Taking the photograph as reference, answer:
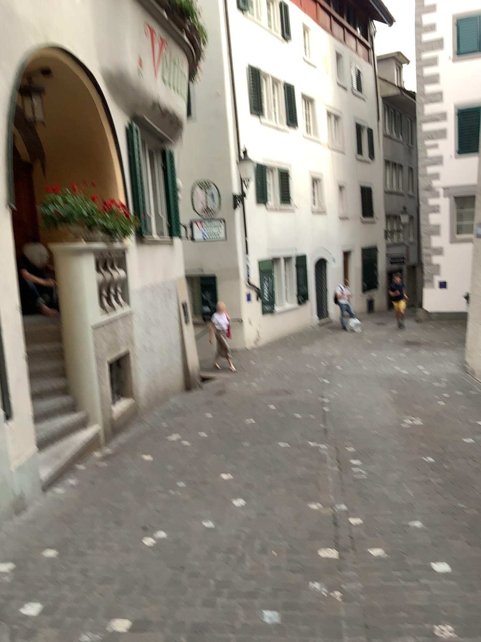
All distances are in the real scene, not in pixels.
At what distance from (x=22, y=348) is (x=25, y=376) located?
233mm

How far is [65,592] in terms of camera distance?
2.92 m

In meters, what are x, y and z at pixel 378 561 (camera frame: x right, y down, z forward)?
(0.82, 1.45, 3.20)

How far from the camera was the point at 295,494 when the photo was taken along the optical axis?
437 centimetres

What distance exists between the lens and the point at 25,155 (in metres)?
4.77

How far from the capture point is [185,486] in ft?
15.1

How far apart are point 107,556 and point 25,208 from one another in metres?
3.10

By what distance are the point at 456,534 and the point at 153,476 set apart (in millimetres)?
2597

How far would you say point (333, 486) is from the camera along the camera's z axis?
449cm

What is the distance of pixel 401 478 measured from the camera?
14.9 feet

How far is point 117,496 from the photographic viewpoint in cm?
439

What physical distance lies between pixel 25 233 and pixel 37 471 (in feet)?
6.99

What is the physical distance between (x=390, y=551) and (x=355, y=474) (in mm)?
1430

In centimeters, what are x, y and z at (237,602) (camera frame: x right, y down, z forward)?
(-2, 148, 281)

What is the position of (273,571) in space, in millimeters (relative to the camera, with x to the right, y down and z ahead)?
(185, 1476, 3135)

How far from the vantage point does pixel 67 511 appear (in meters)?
4.08

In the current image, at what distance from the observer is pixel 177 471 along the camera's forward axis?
4996mm
